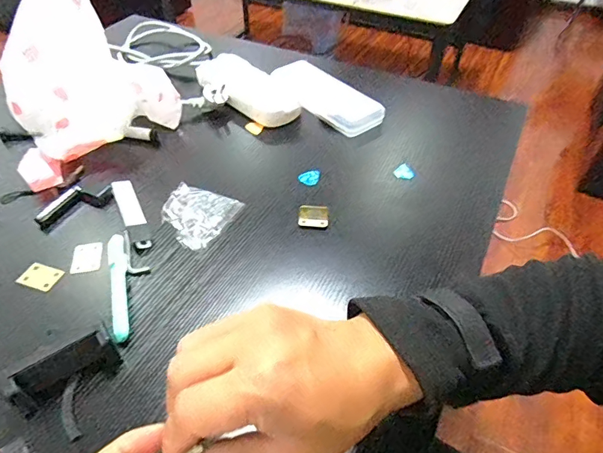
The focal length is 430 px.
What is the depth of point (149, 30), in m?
0.756
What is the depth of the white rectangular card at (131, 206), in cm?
50.3
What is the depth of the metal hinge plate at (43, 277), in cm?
43.7
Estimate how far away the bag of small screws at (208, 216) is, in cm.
49.5
